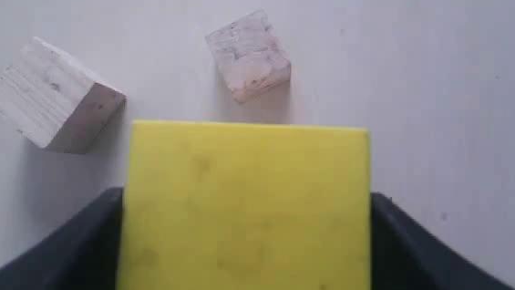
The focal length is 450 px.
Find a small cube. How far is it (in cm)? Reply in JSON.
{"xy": [56, 101], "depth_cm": 25.8}
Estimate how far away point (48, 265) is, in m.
0.078
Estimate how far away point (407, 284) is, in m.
0.087
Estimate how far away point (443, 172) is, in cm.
27.6
